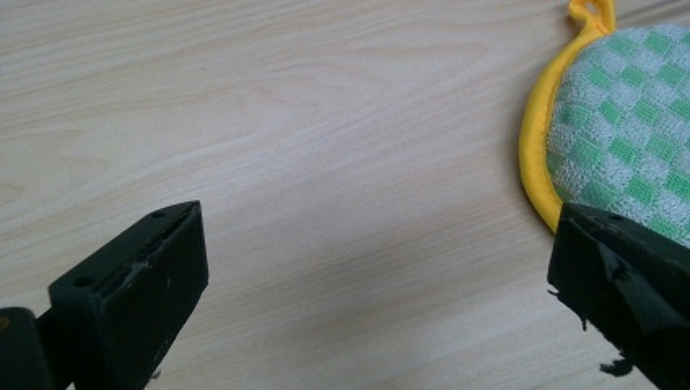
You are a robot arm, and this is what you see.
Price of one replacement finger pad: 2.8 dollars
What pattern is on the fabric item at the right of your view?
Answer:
Checkered
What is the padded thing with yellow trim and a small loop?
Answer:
A pot holder
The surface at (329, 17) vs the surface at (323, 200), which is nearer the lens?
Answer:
surface at (323, 200)
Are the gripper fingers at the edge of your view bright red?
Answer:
No, the gripper fingers are black.
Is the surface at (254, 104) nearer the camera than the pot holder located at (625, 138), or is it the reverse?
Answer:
pot holder located at (625, 138)
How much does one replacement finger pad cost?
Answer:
2.8 dollars
